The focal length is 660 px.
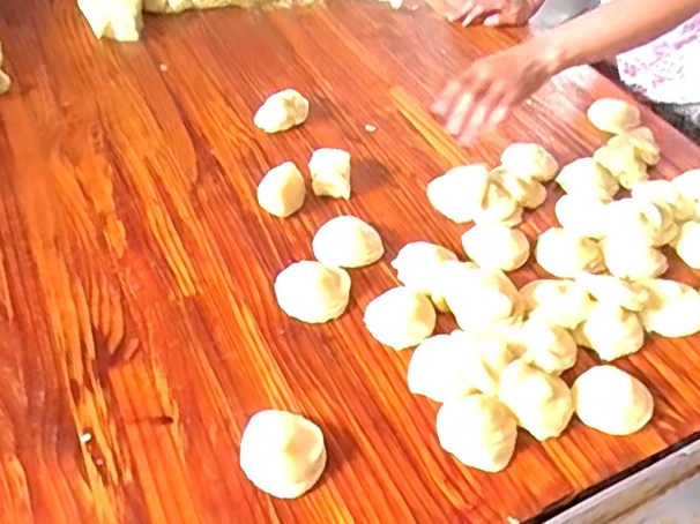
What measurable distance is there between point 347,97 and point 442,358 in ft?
1.94

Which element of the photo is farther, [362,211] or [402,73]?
[402,73]

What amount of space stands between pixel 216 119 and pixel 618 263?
0.63m

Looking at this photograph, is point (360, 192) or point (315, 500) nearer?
point (315, 500)

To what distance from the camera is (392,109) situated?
3.682 ft

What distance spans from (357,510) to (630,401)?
1.005 feet

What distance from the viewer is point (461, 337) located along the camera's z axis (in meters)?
0.75

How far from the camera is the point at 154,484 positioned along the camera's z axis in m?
0.63

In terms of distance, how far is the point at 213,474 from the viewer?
25.05 inches

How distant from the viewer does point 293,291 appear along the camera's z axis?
799mm

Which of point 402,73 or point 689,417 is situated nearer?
point 689,417

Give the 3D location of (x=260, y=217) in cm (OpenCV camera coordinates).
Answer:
(-12.3, -6.1, 90.8)

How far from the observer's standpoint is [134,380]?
27.92 inches

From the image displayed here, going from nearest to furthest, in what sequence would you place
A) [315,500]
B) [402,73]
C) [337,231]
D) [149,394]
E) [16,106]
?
[315,500] < [149,394] < [337,231] < [16,106] < [402,73]

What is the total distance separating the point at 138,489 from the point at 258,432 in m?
0.12

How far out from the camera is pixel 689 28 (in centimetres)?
114.7

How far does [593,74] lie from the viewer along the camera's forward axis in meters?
1.28

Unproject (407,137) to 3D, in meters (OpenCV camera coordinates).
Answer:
(0.092, -0.201, 1.070)

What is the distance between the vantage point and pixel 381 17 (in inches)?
54.12

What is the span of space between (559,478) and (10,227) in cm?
71.1

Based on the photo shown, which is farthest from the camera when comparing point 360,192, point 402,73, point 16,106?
point 402,73

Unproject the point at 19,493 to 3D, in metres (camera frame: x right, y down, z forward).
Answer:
(-0.308, 0.215, 0.617)

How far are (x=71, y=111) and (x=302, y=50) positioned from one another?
0.49 metres
